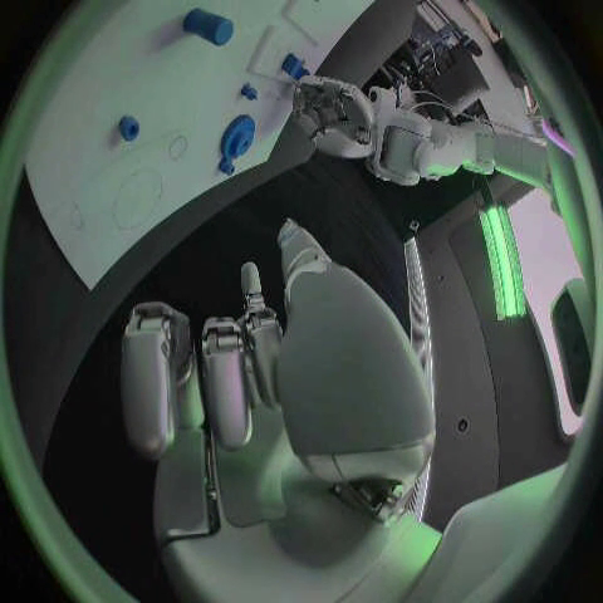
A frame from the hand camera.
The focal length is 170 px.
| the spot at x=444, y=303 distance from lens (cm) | 145 |
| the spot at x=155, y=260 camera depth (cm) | 22 |
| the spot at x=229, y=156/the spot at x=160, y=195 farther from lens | spot at x=229, y=156 |
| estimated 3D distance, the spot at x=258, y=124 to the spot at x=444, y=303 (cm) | 210 |
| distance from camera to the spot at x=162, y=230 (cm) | 20 |
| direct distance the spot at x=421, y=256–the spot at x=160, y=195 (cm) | 286 |
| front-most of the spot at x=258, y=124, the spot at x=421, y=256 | spot at x=258, y=124 |
